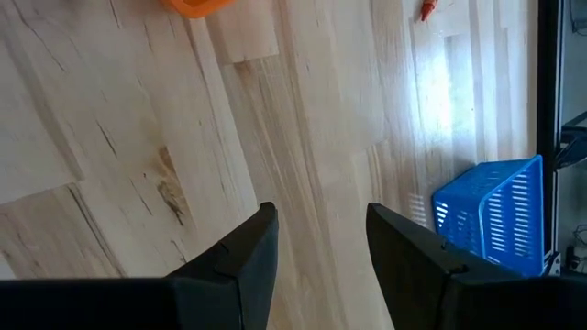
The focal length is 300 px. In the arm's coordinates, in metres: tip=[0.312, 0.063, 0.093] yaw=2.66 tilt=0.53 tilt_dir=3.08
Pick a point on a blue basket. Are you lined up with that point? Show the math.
Blue basket: at (473, 220)
Going straight down, the gripper lands at: (242, 171)
Error right in the image ~ 0.198 m
Error up in the image ~ -0.053 m
Image right, in the arm's axes = (cos(yaw), sin(yaw)) = (cos(2.66), sin(2.66)) = (-0.886, 0.463)
Image up, in the arm's axes = (-sin(yaw), cos(yaw)) = (-0.463, -0.886)
Move = error right * image right + error up * image up = 0.198 * (-0.886, 0.463) + (-0.053) * (-0.463, -0.886) = (-0.151, 0.139) m
New position = tip + move = (0.312, 0.063) + (-0.151, 0.139) = (0.161, 0.202) m
Length of the move = sqrt((-0.151)**2 + 0.139**2) = 0.205 m
Lined up (within 0.02 m)? 0.205 >= 0.02, so no
